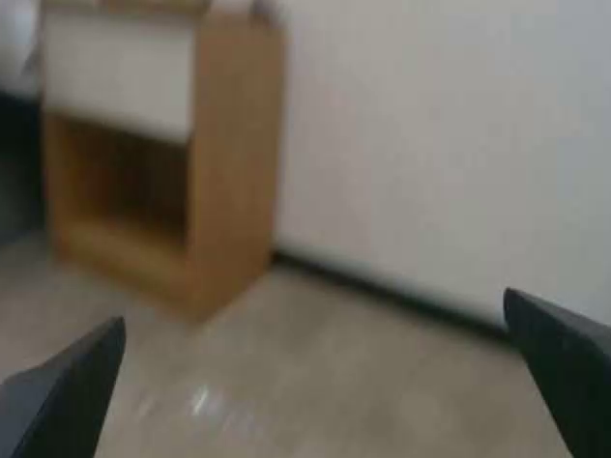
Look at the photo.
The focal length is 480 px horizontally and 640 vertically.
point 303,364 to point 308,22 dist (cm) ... 55.4
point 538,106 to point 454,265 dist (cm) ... 27.3
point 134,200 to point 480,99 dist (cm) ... 84.3
